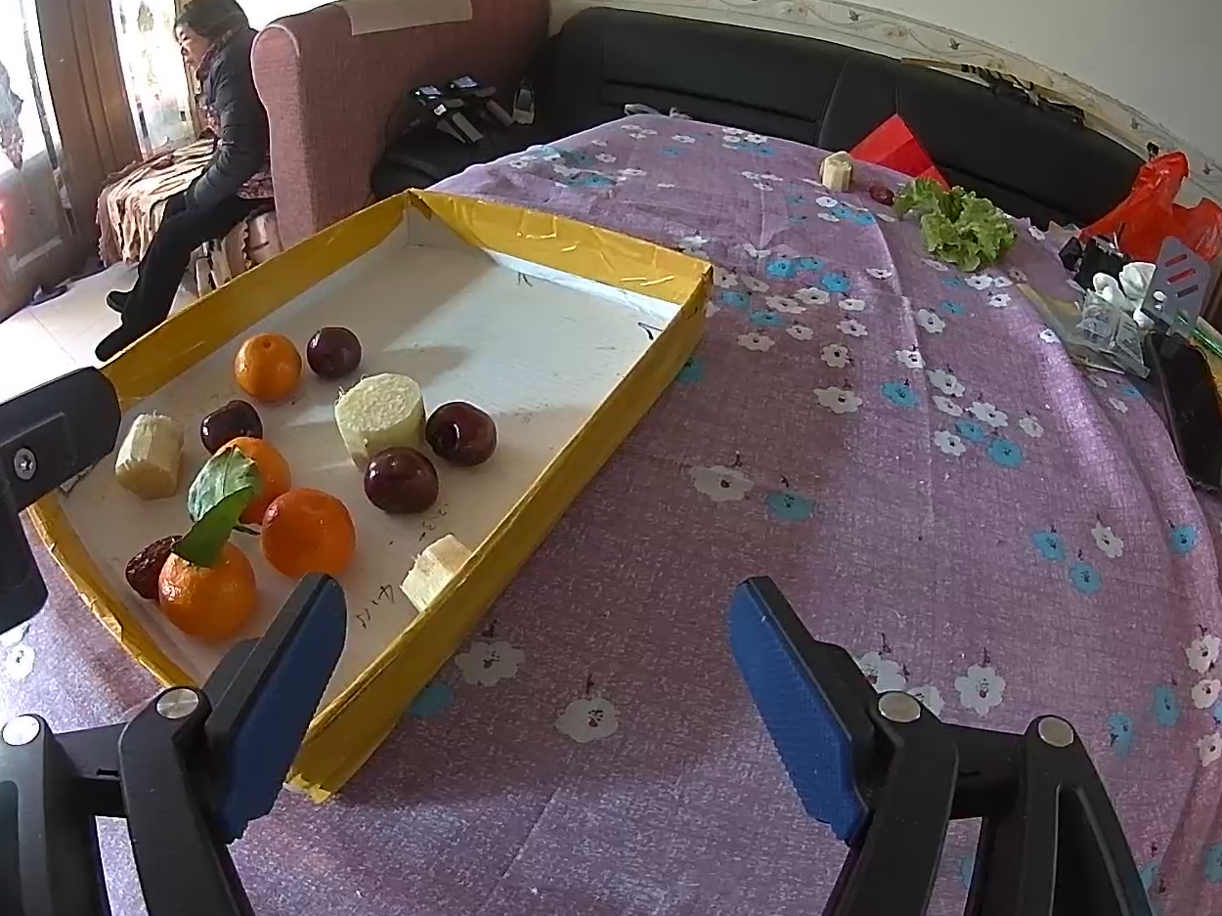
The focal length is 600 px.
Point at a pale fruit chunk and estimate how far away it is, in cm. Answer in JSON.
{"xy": [378, 414], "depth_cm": 24.0}
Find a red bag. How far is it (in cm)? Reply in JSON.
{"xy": [889, 145], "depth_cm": 91.8}
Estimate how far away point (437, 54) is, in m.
1.362
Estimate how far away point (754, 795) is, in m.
0.153
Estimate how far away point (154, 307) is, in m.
1.627
